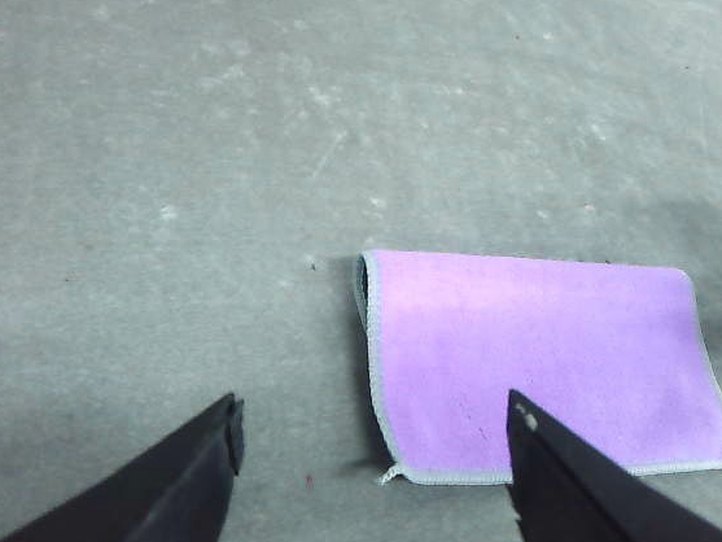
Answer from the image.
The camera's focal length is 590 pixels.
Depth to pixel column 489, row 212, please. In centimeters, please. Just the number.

40.2

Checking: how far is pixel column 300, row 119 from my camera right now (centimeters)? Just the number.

38.5

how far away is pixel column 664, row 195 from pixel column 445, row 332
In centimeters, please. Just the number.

28.7

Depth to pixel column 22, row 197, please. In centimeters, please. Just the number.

29.0

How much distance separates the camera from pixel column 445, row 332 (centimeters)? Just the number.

31.7

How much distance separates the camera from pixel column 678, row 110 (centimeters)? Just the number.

57.9

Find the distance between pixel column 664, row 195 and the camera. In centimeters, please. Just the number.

49.0

